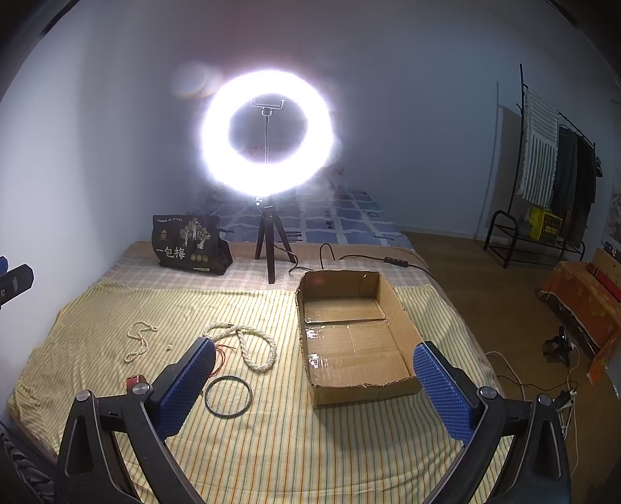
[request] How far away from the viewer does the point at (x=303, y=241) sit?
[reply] Approx. 805 mm
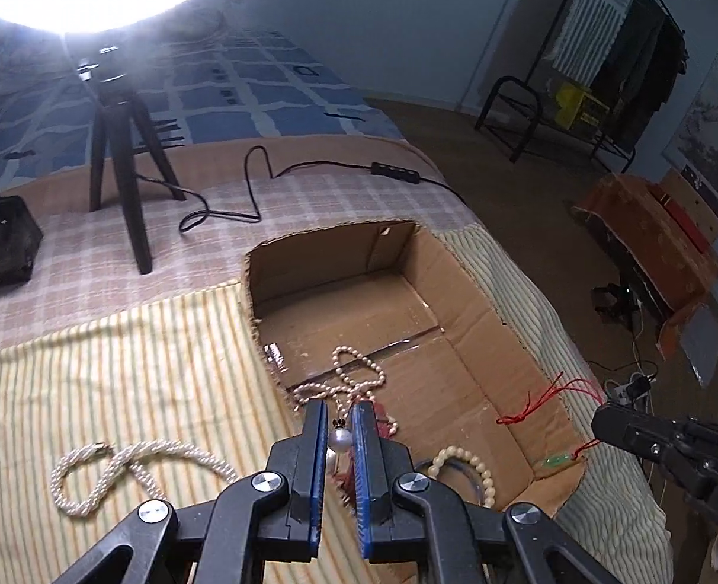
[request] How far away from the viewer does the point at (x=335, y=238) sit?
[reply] Approx. 294 mm
